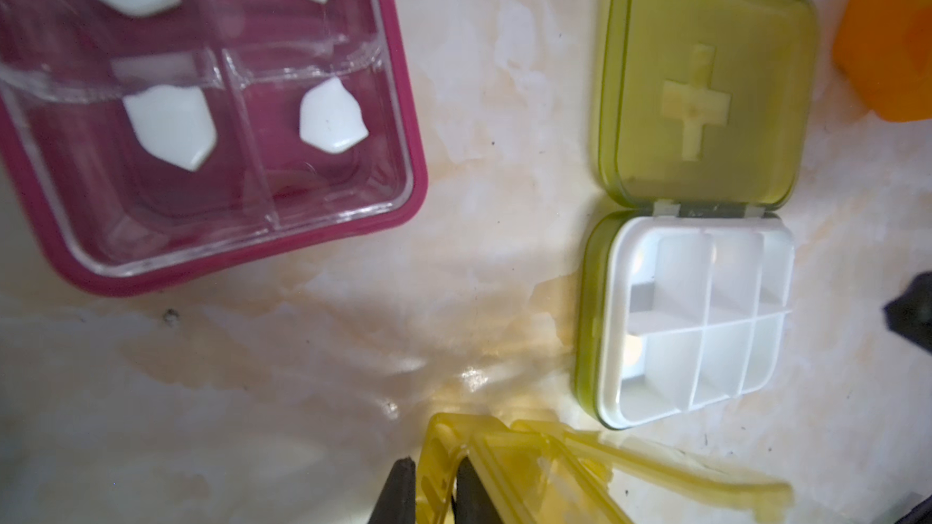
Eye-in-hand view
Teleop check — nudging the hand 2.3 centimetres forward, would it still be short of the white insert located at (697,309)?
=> Yes.
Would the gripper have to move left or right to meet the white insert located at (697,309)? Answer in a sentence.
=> With respect to the fingers, the white insert located at (697,309) is located on the right.
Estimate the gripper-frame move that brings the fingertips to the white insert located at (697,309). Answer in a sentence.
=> Measured from the fingertips in the gripper's frame, the white insert located at (697,309) lies 9.2 centimetres right, 2.6 centimetres up and 4.2 centimetres forward.
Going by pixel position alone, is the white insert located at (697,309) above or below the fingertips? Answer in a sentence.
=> The white insert located at (697,309) appears above the fingertips in the image.
